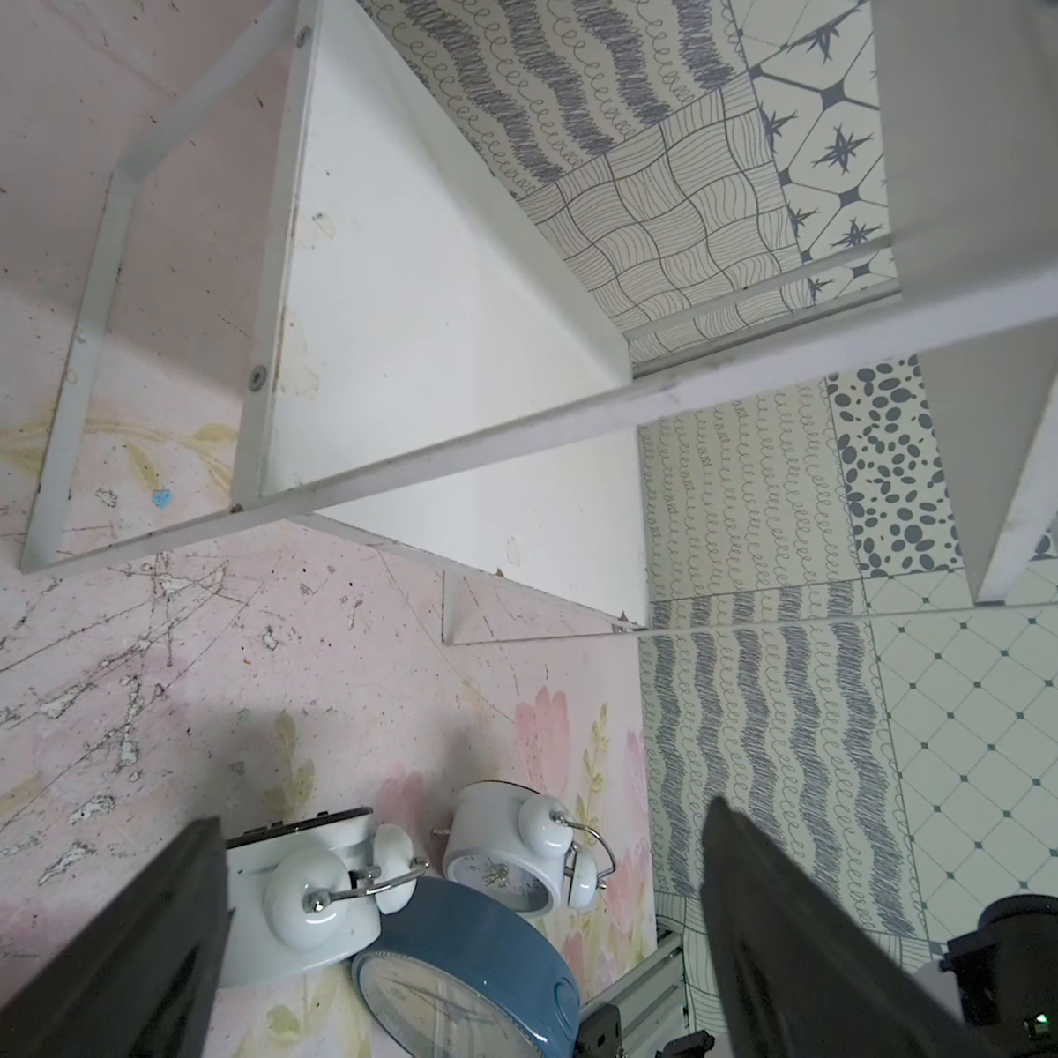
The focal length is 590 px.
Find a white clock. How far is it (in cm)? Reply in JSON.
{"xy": [517, 857], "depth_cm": 37.4}
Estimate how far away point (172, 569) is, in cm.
30.1
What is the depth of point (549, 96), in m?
0.54
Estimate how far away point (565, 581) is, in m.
0.29
